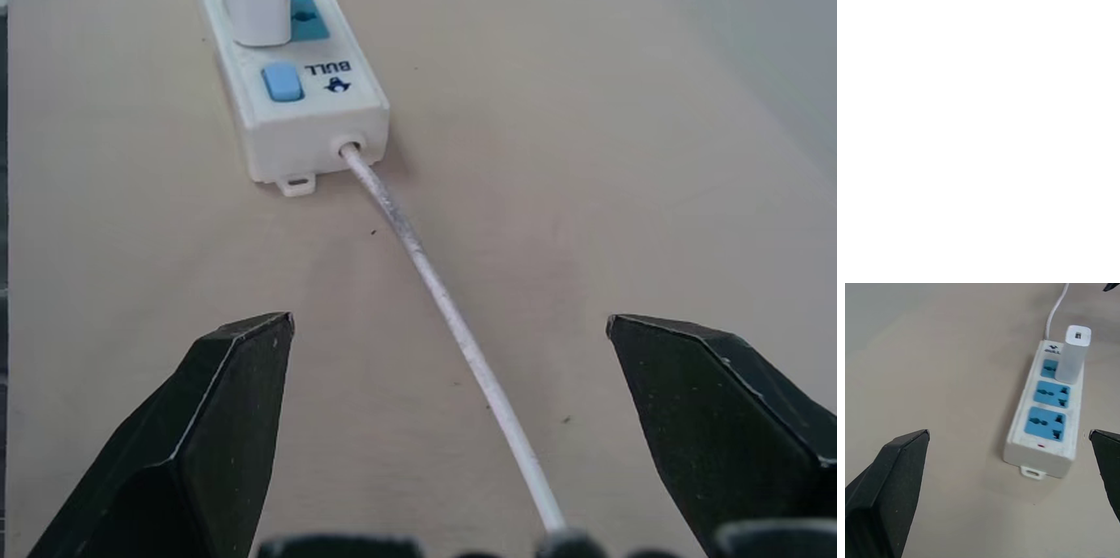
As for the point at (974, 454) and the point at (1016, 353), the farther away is the point at (1016, 353).
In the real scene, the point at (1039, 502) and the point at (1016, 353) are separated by twenty-one centimetres, point to point.
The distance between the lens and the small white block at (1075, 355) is twenty-two centimetres.
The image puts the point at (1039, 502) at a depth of twenty centimetres.
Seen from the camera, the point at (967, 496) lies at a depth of twenty centimetres.
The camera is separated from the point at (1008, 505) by twenty centimetres.
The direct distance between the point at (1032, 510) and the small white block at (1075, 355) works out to fourteen centimetres.
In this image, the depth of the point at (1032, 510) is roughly twenty centimetres.
